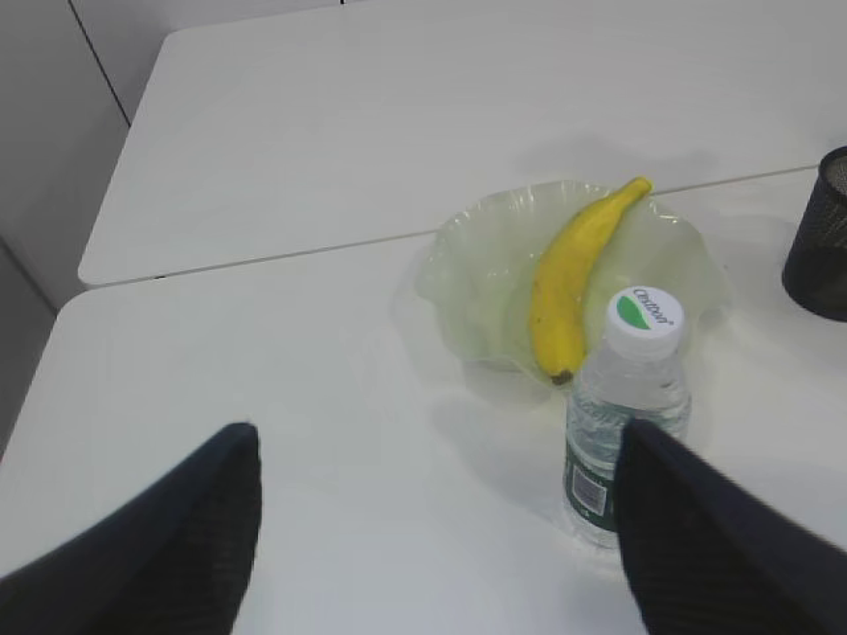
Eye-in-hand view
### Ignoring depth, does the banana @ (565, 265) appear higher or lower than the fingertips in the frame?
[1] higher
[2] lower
1

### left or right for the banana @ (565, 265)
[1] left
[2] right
2

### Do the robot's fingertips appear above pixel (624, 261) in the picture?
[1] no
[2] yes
1

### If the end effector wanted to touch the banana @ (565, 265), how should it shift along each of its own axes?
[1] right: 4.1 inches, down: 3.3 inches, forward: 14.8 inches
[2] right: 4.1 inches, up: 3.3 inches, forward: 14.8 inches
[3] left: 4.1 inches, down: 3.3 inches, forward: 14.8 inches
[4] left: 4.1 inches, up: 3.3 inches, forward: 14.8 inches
1

